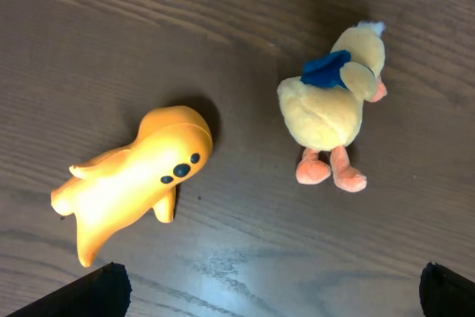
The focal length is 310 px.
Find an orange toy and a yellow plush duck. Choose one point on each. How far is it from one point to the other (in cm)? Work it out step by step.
Orange toy: pixel (123, 184), depth ~ 24.0 cm
Yellow plush duck: pixel (322, 95), depth ~ 24.4 cm
Difference in the image plane ~ 17.1 cm
Depth difference = 24.4 - 24.0 = 0.4 cm
Distance = sqrt(difference in the image plane**2 + depth difference**2) = sqrt(17.1**2 + 0.4**2) = 17.1 cm
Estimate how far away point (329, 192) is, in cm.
30.5
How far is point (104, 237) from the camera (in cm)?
25.1
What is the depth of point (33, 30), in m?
0.301
